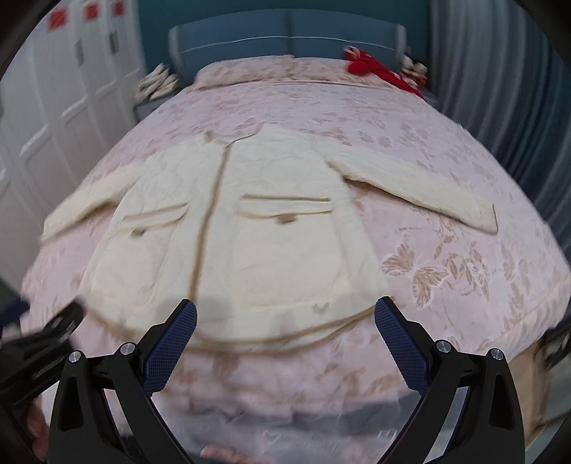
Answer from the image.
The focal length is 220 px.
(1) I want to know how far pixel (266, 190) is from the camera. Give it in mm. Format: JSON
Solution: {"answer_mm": 401}
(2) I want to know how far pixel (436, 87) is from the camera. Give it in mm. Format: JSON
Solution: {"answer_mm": 1363}
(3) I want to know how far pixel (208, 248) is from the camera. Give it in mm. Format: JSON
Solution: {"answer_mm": 320}
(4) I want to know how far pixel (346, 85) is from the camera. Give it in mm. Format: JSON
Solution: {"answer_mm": 1138}
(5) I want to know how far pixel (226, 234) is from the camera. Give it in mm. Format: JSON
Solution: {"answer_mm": 336}
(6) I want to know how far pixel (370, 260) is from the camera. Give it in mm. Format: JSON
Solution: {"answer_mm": 295}
